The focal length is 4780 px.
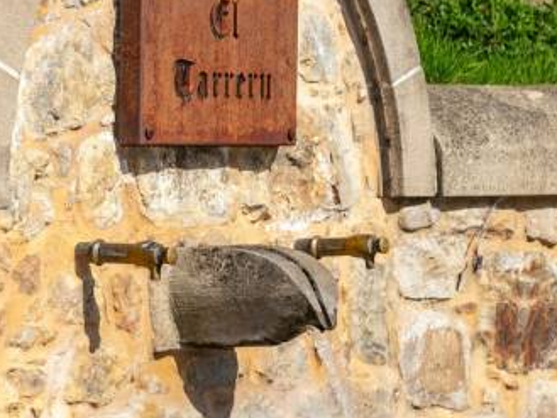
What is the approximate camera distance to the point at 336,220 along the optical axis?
12.6m

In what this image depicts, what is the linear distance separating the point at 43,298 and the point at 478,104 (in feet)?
9.16

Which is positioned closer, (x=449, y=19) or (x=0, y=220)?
(x=0, y=220)

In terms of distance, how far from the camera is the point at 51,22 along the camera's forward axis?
36.2ft

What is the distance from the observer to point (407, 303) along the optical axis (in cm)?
1297

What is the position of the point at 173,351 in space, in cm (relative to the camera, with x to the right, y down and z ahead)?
(-25, 34, 1158)

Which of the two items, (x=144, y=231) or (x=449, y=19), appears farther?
(x=449, y=19)

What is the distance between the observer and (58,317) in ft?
36.1

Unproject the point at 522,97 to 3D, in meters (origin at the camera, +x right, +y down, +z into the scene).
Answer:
(0.70, -0.32, 13.68)

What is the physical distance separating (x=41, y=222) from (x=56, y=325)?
0.79 feet

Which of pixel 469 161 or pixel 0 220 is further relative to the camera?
pixel 469 161

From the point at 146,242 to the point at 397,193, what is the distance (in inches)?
71.6

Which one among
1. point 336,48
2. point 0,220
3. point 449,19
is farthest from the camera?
point 449,19

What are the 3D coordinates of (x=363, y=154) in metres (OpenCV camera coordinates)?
(0.23, -0.14, 12.79)

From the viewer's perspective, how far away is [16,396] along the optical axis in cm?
1078

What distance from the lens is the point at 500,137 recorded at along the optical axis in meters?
13.3

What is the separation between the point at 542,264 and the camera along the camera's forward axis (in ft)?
44.7

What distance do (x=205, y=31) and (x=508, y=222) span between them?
2028 millimetres

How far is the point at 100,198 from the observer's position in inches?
443

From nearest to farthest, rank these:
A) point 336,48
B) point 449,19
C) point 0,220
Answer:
point 0,220 < point 336,48 < point 449,19

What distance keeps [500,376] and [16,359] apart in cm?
287

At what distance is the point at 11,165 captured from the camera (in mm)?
10744

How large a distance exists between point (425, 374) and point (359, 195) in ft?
1.95
